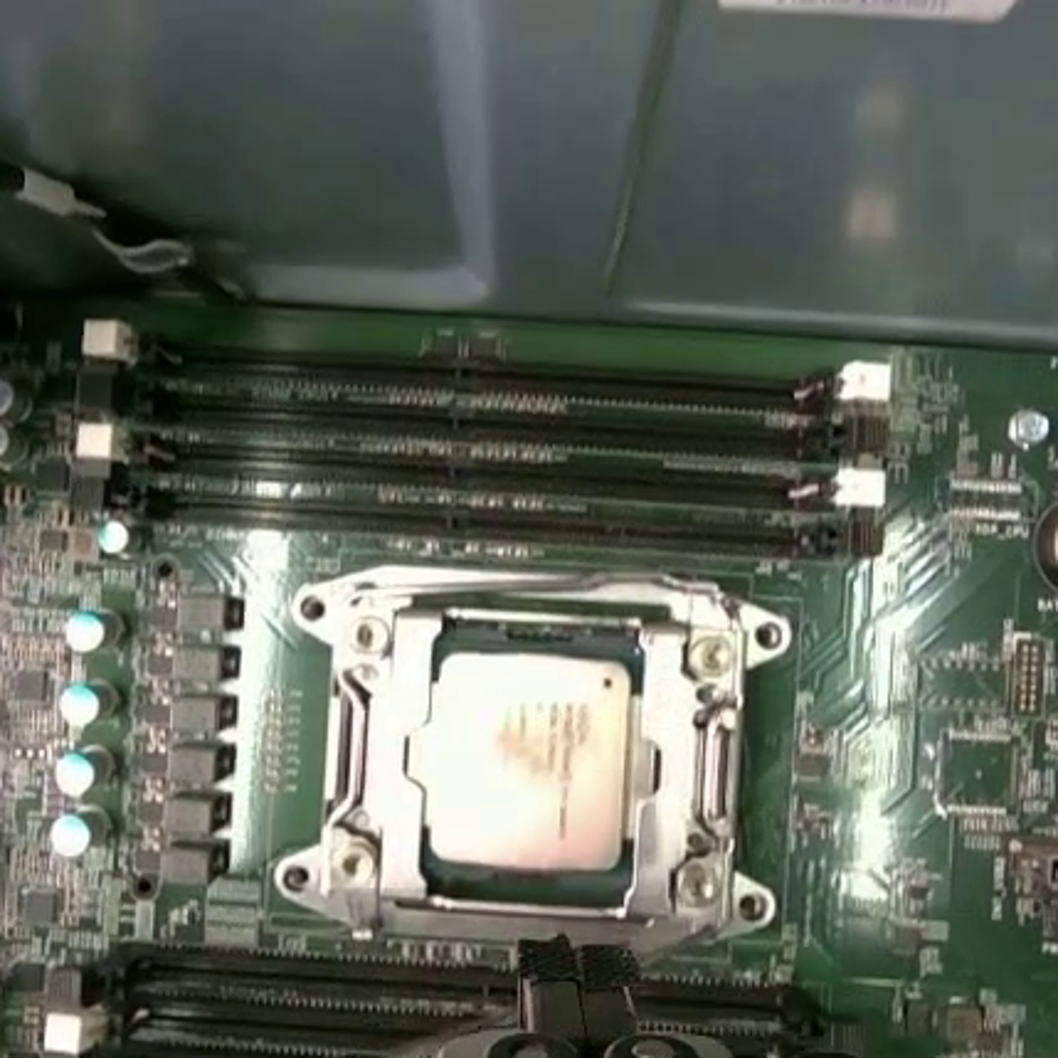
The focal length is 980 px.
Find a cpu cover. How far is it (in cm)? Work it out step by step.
Location: (376, 731)
Edges: (328, 744), (737, 768)
Span in the image = √((737 - 328)² + (768 - 744)²) = 410 px
True span ≈ 8.2 cm
Distance = focal length × true span / span in the image = 980 × 8.2 / 410 = 19.6 cm
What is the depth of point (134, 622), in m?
0.203
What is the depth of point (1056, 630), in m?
0.201
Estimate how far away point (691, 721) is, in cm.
19.5
